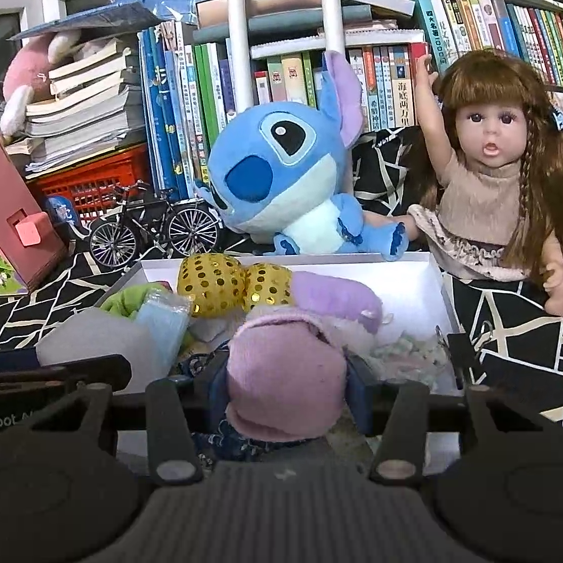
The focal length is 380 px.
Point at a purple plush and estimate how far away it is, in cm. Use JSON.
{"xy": [333, 293], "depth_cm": 25.3}
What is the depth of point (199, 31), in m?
0.386
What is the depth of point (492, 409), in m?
0.075
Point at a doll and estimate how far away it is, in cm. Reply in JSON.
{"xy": [489, 172], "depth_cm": 29.2}
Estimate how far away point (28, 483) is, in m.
0.044
